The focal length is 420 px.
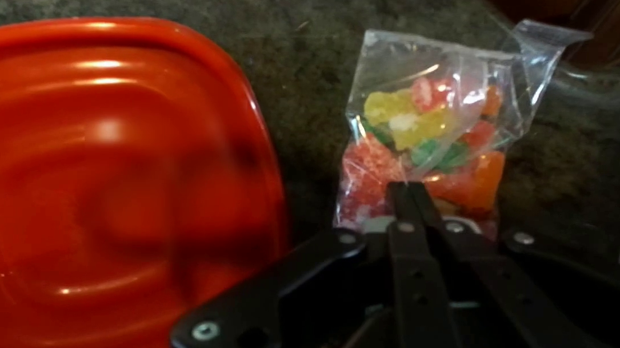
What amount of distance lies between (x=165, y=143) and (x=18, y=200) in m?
0.06

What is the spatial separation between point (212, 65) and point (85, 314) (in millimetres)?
120

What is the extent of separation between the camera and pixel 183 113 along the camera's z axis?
0.567 ft

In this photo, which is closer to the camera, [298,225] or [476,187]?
[476,187]

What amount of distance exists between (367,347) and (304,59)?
0.419 feet

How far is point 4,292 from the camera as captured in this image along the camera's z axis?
178 millimetres

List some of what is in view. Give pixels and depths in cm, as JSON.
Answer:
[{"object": "red lid", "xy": [107, 199], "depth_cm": 17.7}]

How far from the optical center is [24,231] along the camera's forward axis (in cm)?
17.4

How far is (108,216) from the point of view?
179 millimetres

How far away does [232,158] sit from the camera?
7.04 inches

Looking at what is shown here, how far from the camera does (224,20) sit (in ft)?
0.57

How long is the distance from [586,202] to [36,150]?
0.806 ft

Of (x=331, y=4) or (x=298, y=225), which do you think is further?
(x=298, y=225)

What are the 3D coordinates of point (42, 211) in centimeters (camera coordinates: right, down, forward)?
(-10.8, 1.5, 17.4)

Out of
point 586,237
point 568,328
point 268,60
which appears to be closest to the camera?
point 568,328

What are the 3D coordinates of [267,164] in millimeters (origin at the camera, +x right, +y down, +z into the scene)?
(-18, -4, 178)

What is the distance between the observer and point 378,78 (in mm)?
164

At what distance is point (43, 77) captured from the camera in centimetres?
16.1
